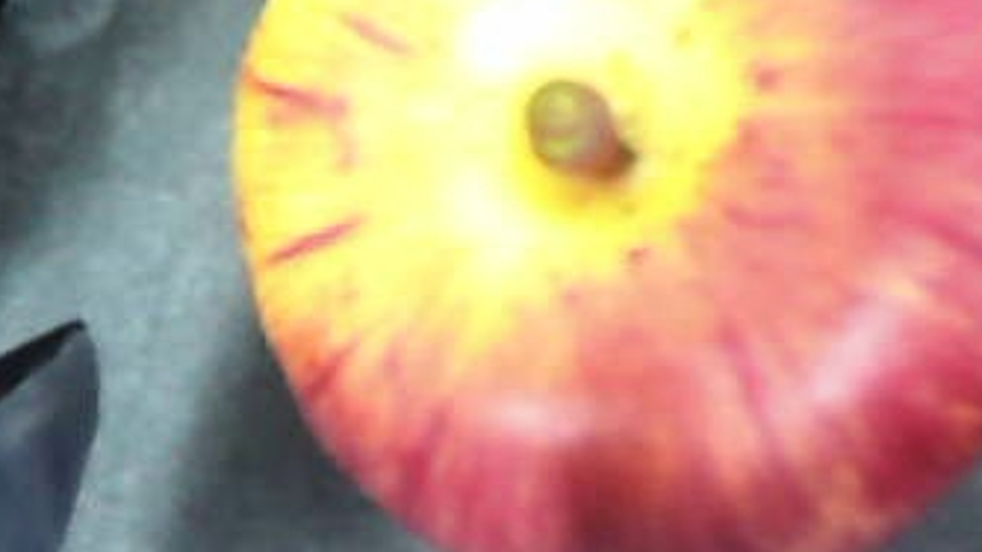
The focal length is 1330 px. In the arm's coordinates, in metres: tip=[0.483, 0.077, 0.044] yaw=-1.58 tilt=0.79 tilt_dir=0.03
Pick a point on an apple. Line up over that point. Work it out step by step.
Apple: at (656, 172)
Going straight down, the gripper lands at: (571, 358)
Error right in the image ≈ 0.007 m
Error up in the image ≈ 0.005 m
Image right, in the arm's axes = (cos(yaw), sin(yaw)) = (cos(-1.58), sin(-1.58)) = (-0.009, -1.000)
Image up, in the arm's axes = (-sin(yaw), cos(yaw)) = (1.000, -0.009)
Move = error right × image right + error up × image up = 0.007 × (-0.009, -1.000) + 0.005 × (1.000, -0.009) = (0.005, -0.007) m
New position = tip + move = (0.483, 0.077) + (0.005, -0.007) = (0.488, 0.070) m
Distance to move = √(0.005² + (-0.007)²) = 0.009 m
Lined up before the move (within 0.02 m)? 0.009 < 0.02, so yes
